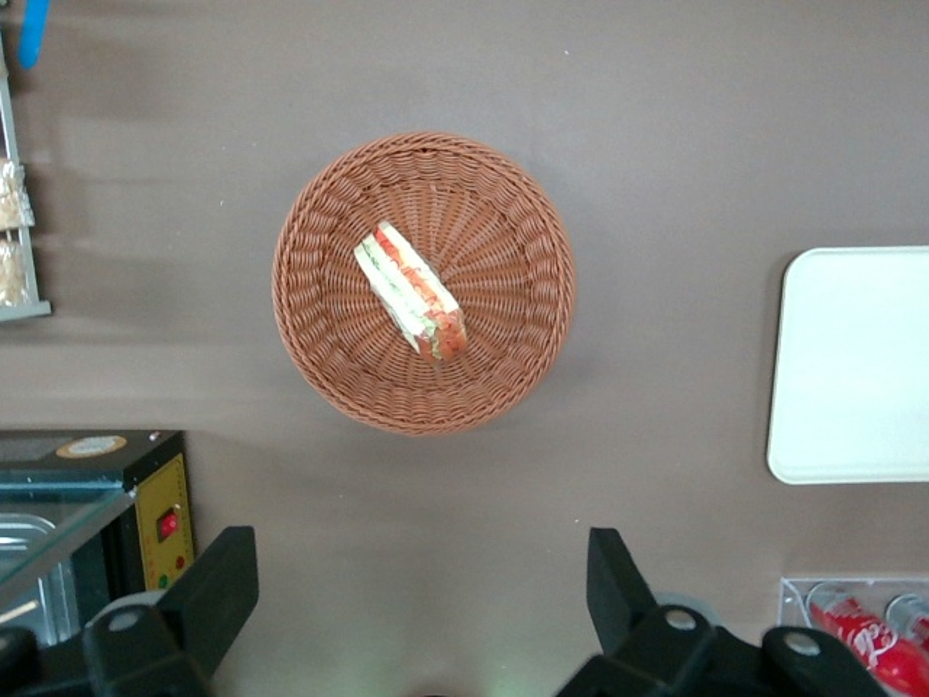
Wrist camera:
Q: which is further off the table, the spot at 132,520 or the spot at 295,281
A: The spot at 132,520
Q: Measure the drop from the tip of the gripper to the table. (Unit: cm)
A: 45.2 centimetres
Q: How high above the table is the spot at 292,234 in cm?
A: 5.8 centimetres
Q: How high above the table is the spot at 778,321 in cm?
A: 0.0 centimetres
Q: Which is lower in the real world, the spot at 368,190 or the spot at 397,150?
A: The spot at 368,190
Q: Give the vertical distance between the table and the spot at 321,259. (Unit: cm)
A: 1.6 centimetres
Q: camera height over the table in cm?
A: 60.3 centimetres
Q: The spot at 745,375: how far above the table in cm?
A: 0.0 centimetres
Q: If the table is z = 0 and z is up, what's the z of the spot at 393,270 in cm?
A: 7.6 centimetres
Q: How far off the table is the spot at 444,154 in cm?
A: 4.5 centimetres
